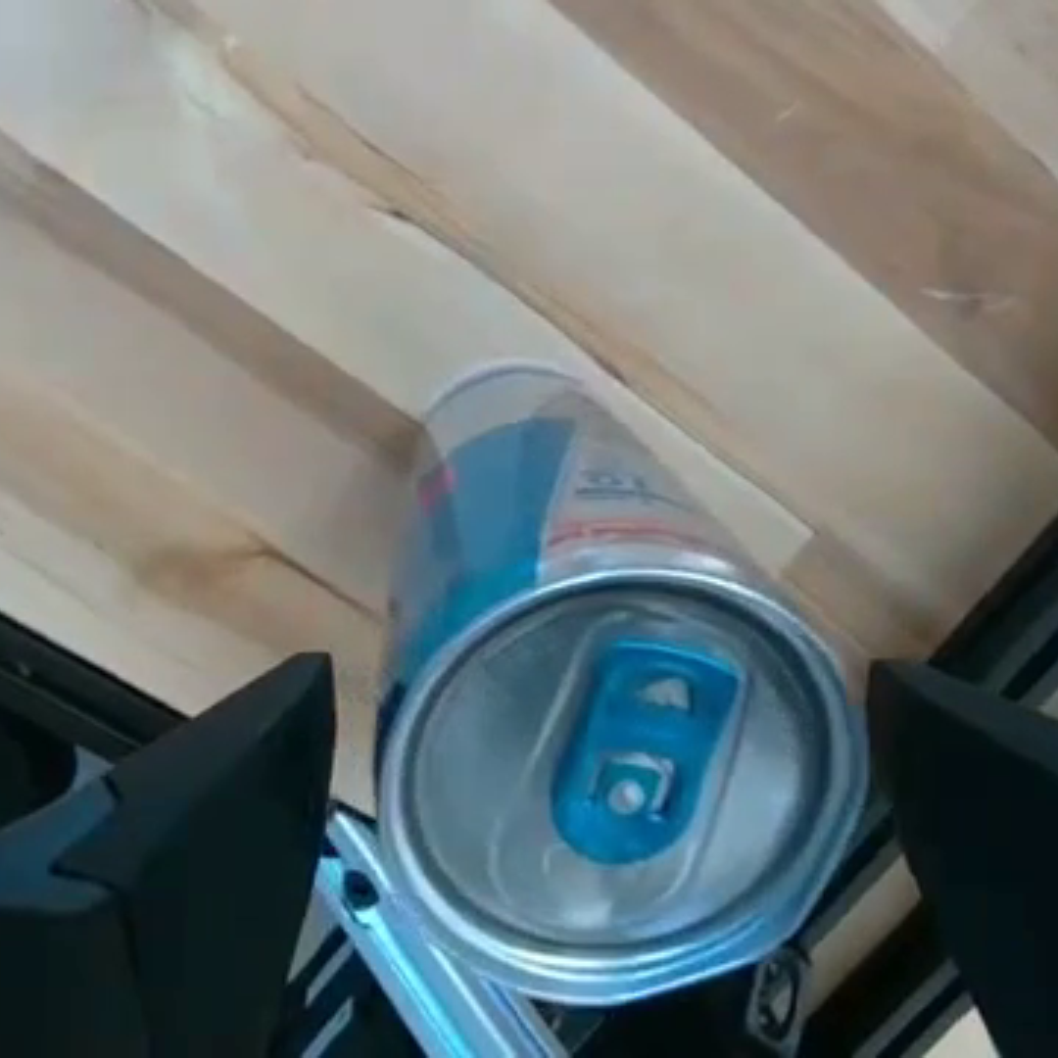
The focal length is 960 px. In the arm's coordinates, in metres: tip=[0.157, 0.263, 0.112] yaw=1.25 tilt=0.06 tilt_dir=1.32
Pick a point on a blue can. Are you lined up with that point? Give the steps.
Blue can: at (603, 733)
Where the gripper would land: (625, 695)
Gap right in the image ≈ -0.004 m
Gap up in the image ≈ 0.000 m
Image right, in the arm's axes = (cos(yaw), sin(yaw)) = (cos(1.25), sin(1.25)) = (0.315, 0.949)
Image up, in the arm's axes = (-sin(yaw), cos(yaw)) = (-0.949, 0.315)
Move = gap right × image right + gap up × image up = -0.004 × (0.315, 0.949) + 0.000 × (-0.949, 0.315) = (-0.001, -0.004) m
Target = tip + move = (0.157, 0.263) + (-0.001, -0.004) = (0.156, 0.259) m
Distance to move = √((-0.001)² + (-0.004)²) = 0.004 m
Lined up (within 0.02 m)? 0.004 < 0.02, so yes
